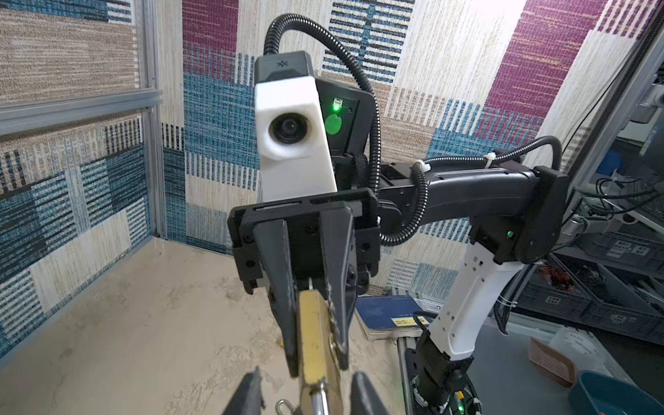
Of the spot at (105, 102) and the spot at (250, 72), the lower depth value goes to the spot at (105, 102).
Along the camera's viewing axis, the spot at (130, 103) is 24.3 inches out.
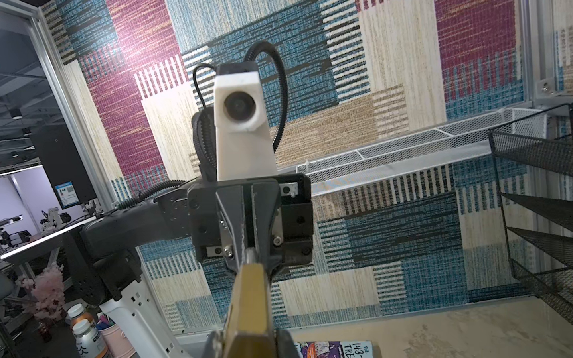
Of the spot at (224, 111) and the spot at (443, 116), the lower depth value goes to the spot at (224, 111).
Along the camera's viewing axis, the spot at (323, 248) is 28.7 inches out.
